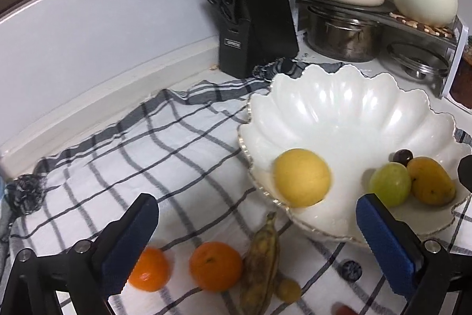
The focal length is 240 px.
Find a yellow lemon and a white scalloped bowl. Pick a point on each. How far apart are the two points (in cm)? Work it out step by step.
Yellow lemon: at (301, 176), depth ≈ 21.6 cm
White scalloped bowl: at (339, 110), depth ≈ 35.5 cm
Difference in the image plane ≈ 10.9 cm
Depth difference = 35.5 - 21.6 = 13.9 cm
Total distance = √(difference in the image plane² + depth difference²) = √(10.9² + 13.9²) = 17.7 cm
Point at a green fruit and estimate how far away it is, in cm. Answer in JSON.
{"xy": [389, 183], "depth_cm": 21.9}
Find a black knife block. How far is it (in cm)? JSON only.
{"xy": [256, 15], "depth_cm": 39.2}
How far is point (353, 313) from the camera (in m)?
0.15
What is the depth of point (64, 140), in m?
0.33
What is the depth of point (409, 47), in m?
0.52
